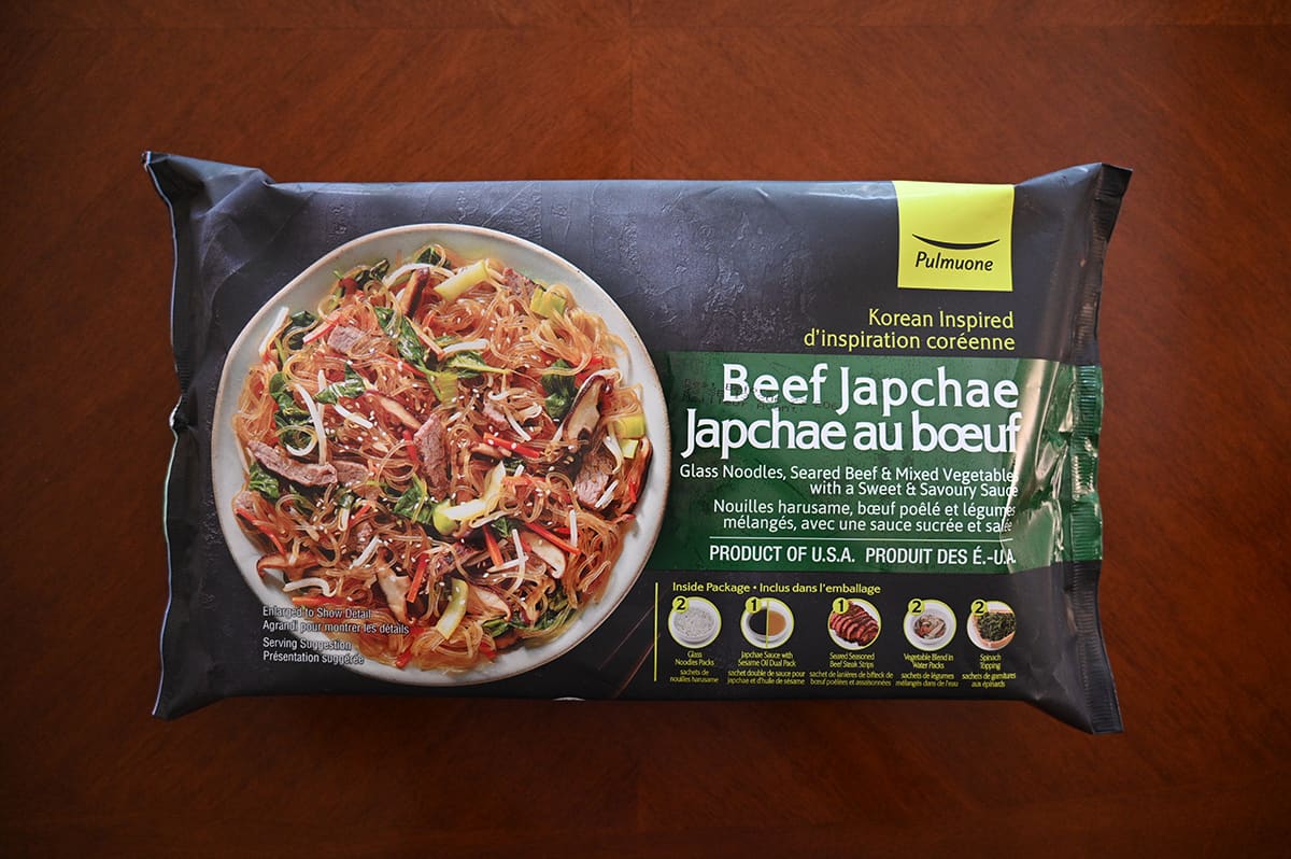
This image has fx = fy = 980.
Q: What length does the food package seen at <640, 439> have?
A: Maybe 0.353 metres.
